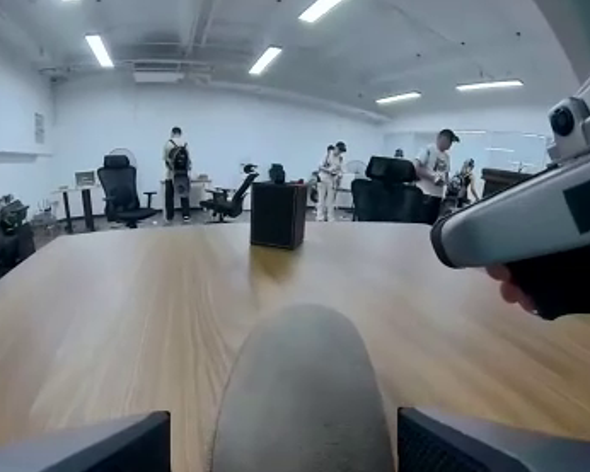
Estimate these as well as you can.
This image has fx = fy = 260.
more remote of the box at (278, 215) and point (174, 232) ... point (174, 232)
